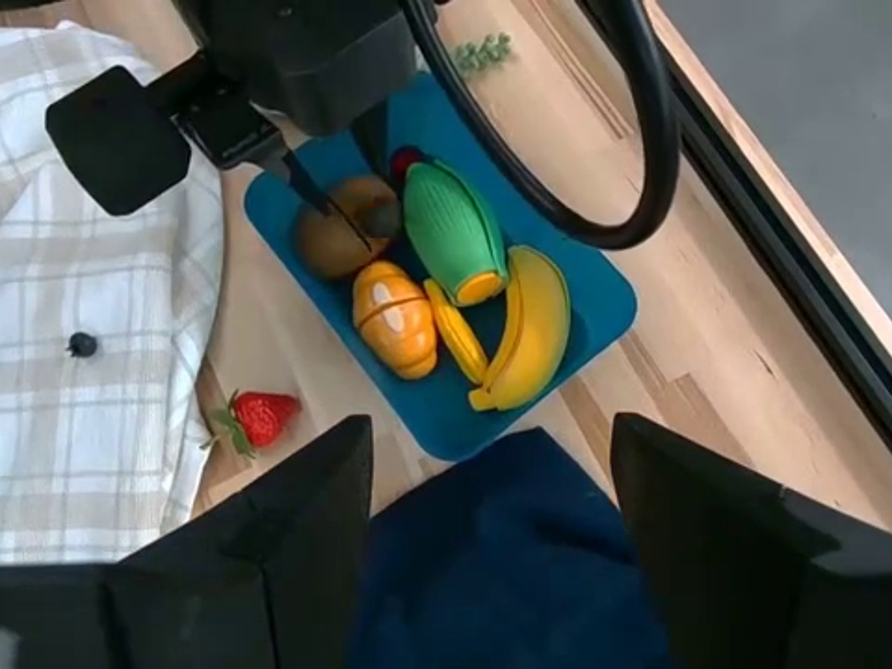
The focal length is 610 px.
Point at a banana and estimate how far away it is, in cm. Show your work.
Position in the image: (524, 335)
Endpoints: (507, 409), (549, 257)
Span in pixels = sqrt((549 - 507)^2 + (409 - 257)^2) = 158 px
Real span: about 8.9 cm
Depth = focal length * real span / span in pixels = 610 * 8.9 / 158 = 34.4 cm
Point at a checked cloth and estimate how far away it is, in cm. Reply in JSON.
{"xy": [23, 316], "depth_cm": 36.1}
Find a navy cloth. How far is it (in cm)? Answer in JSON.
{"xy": [487, 539], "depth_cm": 29.9}
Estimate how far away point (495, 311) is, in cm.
35.7
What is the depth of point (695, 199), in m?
0.37
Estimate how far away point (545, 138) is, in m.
0.39
